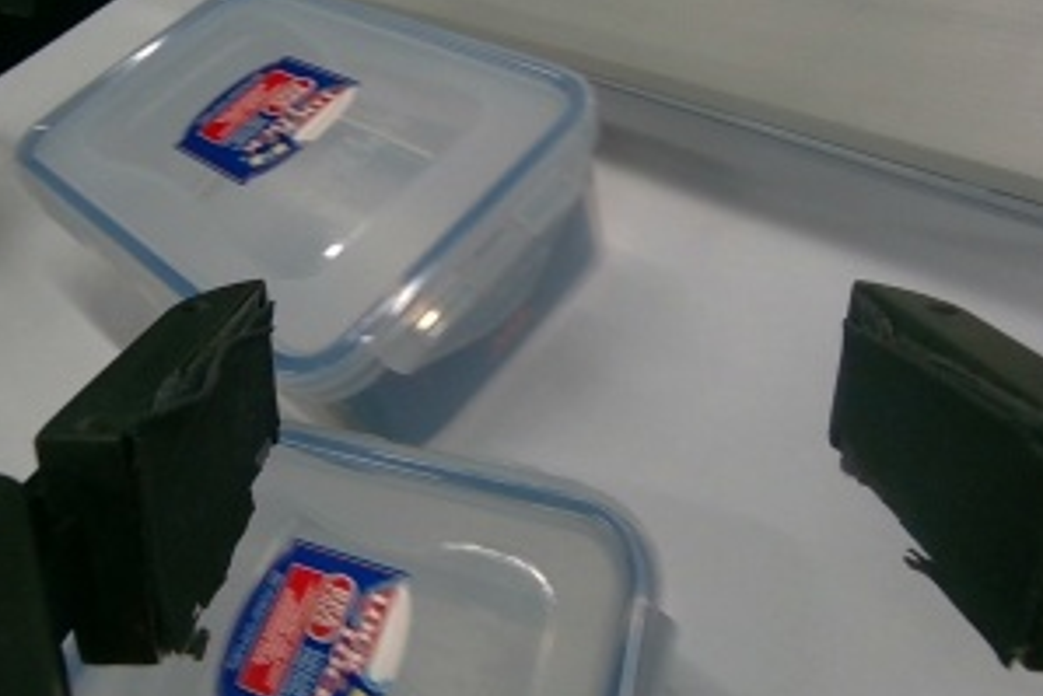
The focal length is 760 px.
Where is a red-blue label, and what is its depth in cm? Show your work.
Position in the image: (281, 106)
Edge pixels: (203, 163), (331, 71)
Apparent span = √((331 - 203)² + (163 - 71)²) = 158 px
Physical span ≈ 5.2 cm
Depth = focal length × physical span / apparent span = 760 × 5.2 / 158 = 25.0 cm
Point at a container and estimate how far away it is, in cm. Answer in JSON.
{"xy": [456, 561], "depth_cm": 15.9}
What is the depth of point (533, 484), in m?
0.17
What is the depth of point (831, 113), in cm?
26.2
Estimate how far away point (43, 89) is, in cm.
45.0
